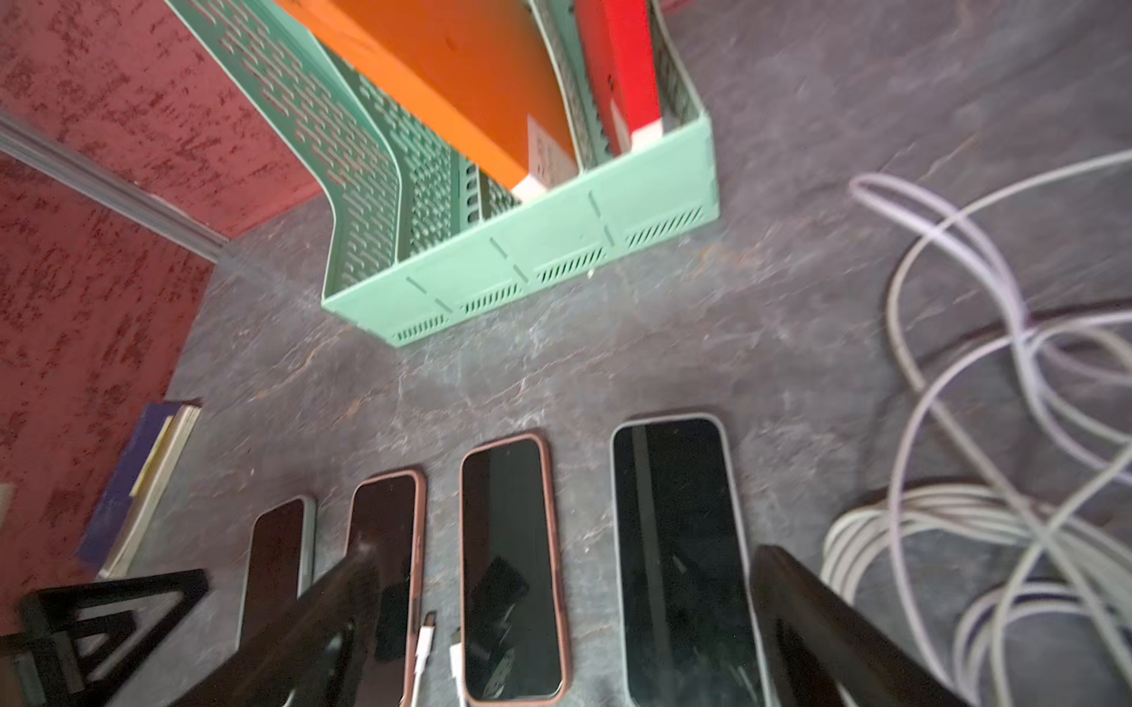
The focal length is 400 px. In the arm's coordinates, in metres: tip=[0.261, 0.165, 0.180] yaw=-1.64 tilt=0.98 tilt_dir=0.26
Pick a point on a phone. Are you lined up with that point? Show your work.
Phone: pixel (513, 607)
Spot straight below the gripper: (683, 559)
Gap right in the image: about -0.111 m
Gap up in the image: about -0.028 m
Image right, in the arm's axes = (cos(yaw), sin(yaw)) = (cos(-1.64), sin(-1.64)) = (-0.069, -0.998)
Image up, in the arm's axes = (-sin(yaw), cos(yaw)) = (0.998, -0.069)
Move = gap right * image right + gap up * image up = -0.111 * (-0.069, -0.998) + (-0.028) * (0.998, -0.069) = (-0.020, 0.113) m
Target = tip + move = (0.261, 0.165) + (-0.020, 0.113) = (0.241, 0.278) m
Length of the move = sqrt((-0.020)^2 + 0.113^2) = 0.115 m
Lined up (within 0.02 m)? 0.115 >= 0.02, so no
